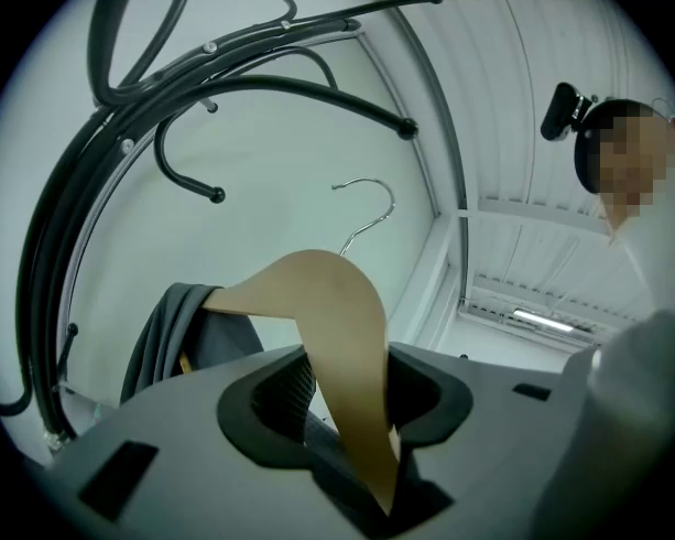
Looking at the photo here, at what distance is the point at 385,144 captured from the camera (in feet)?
2.53

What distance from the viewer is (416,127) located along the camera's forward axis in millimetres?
118

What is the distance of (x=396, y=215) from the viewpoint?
987 millimetres

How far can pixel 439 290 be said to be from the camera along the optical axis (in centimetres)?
205.5

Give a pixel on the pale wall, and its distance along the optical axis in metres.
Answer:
[286,164], 0.490 metres

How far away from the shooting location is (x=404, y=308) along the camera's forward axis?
1.26m

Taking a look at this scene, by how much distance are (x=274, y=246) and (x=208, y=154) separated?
1.124ft

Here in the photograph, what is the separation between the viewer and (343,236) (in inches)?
28.82

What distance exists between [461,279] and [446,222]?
1674 mm

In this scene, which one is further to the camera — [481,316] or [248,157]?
[481,316]

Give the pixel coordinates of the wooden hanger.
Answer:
(327, 312)

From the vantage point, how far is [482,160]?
0.97 m

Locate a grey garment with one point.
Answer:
[174, 333]

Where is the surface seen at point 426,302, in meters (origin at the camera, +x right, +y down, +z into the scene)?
(0.765, 0.283, 1.310)

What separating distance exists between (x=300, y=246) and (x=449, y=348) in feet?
14.07

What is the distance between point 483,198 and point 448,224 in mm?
532

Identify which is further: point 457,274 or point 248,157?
point 457,274

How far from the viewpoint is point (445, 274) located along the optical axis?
6.899ft

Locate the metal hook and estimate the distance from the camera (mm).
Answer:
(392,198), 861 mm

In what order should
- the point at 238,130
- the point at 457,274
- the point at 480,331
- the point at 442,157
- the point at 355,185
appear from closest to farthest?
1. the point at 238,130
2. the point at 355,185
3. the point at 442,157
4. the point at 457,274
5. the point at 480,331

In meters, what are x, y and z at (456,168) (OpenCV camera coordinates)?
(1.064, -0.918, 1.149)
